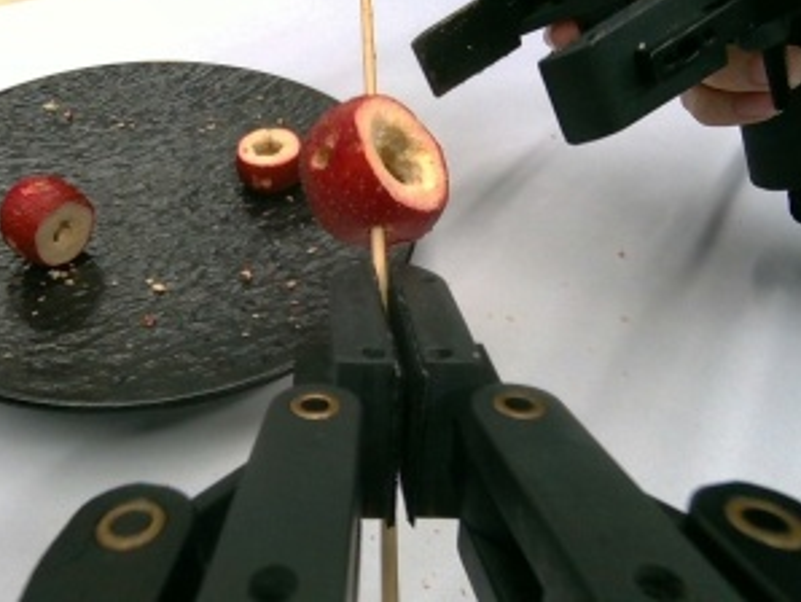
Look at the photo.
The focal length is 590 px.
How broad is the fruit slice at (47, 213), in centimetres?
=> 3.0 cm
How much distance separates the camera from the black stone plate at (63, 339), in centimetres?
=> 18.4 cm
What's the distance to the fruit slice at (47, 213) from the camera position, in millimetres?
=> 195 mm
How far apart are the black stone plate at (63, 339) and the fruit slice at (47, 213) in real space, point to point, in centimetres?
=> 4.4 cm
